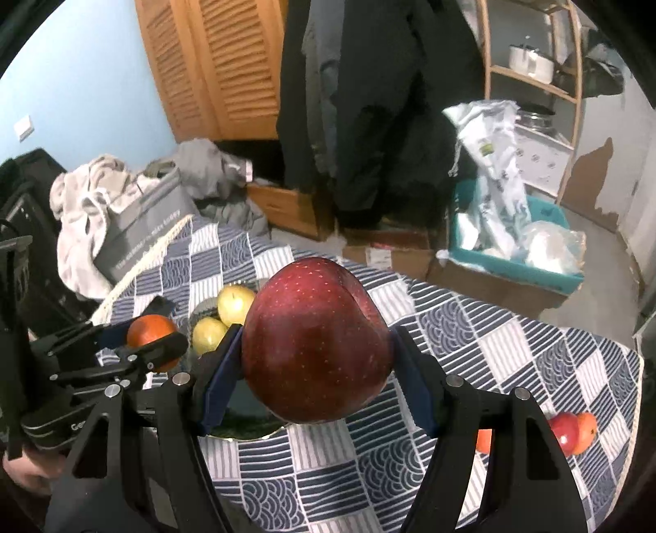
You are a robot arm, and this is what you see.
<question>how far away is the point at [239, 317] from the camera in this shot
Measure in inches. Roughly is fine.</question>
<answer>The camera is 13 inches from the point at [239, 317].</answer>
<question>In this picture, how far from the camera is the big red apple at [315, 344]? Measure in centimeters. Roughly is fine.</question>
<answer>That's 8 centimeters.</answer>
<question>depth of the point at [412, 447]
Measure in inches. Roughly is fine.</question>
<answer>9 inches or so.</answer>
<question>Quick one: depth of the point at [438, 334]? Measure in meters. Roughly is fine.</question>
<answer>Maybe 0.31 meters.</answer>
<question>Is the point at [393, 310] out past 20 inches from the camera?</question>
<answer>no</answer>
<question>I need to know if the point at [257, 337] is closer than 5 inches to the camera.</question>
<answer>yes</answer>
